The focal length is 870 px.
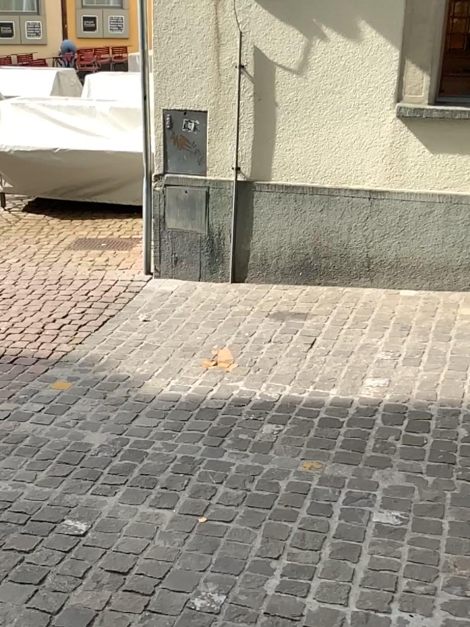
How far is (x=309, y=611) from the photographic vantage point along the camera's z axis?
2.49 meters

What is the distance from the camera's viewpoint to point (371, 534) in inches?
115

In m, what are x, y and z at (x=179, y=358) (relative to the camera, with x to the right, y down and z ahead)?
(-0.29, 0.24, 4.55)

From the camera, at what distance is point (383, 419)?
12.5 feet

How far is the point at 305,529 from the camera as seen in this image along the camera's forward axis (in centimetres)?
295

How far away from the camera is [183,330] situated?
196 inches

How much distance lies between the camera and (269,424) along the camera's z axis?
380 centimetres

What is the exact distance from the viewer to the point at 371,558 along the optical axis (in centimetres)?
277

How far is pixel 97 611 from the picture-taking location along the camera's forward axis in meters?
2.47

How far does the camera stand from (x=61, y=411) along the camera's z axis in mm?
3963

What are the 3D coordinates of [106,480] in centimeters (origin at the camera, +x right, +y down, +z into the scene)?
(-50, 65, 331)
